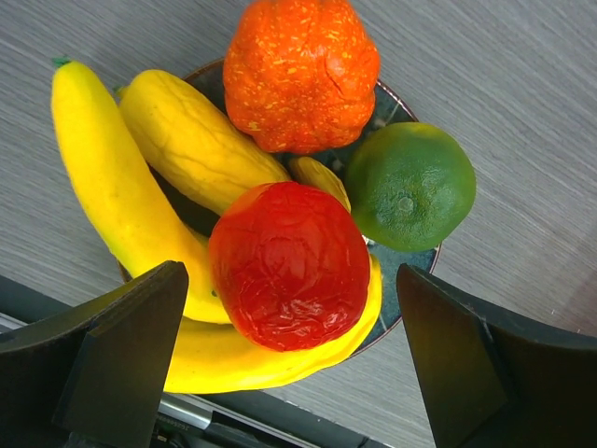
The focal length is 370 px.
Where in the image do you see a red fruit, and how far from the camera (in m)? (289,266), 0.14 metres
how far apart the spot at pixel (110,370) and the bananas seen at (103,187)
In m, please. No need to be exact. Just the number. 0.09
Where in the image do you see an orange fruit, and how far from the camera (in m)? (300,70), 0.16 metres
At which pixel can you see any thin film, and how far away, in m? Thin film not found
